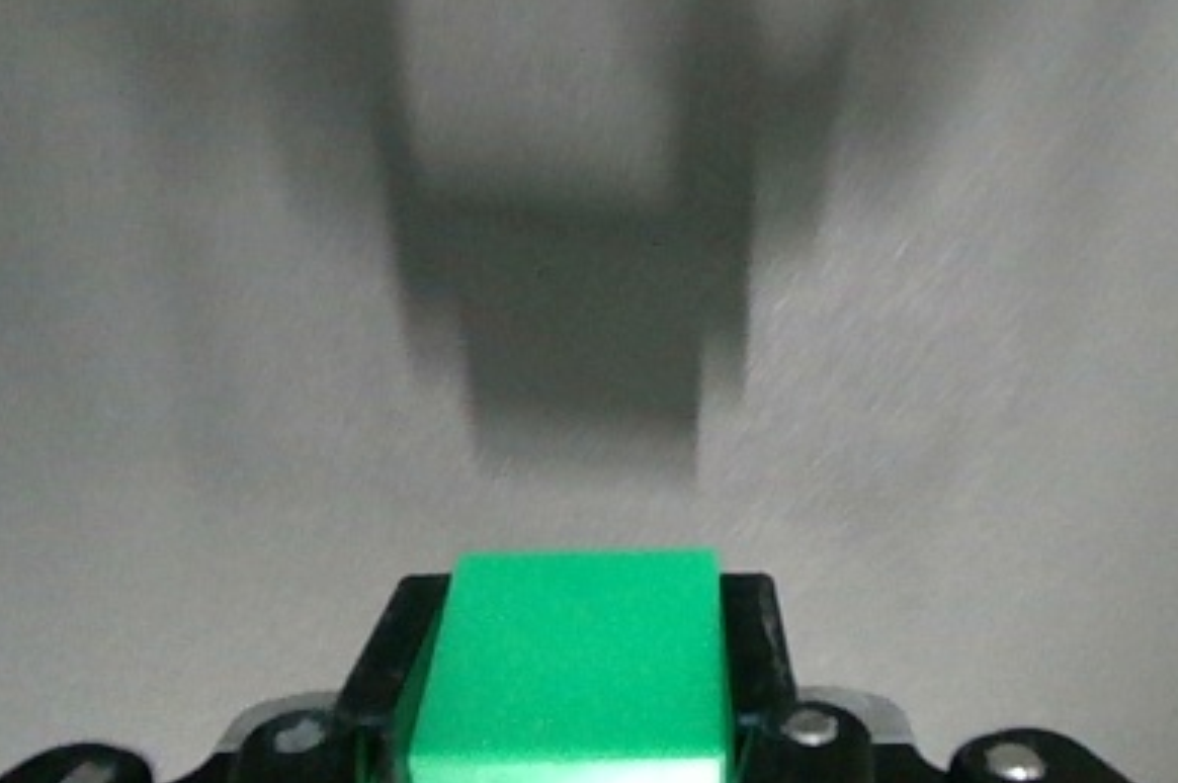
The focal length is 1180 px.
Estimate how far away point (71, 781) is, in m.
0.11
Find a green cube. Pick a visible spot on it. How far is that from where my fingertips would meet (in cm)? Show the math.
Where the fingertips would meet: at (588, 694), depth ≈ 16.4 cm
Green cube: at (575, 735), depth ≈ 12.2 cm
Forward = object depth - fingertip depth = 12.2 - 16.4 = -4.2 cm
Right of the fingertips ≈ 0.1 cm
Down from the fingertips ≈ -1.2 cm
Straight-line distance = sqrt(forward^2 + right^2 + down^2) = sqrt((-4.2)^2 + 0.1^2 + (-1.2)^2) = 4.4 cm
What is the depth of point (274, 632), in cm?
21.9
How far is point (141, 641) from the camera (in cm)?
22.3
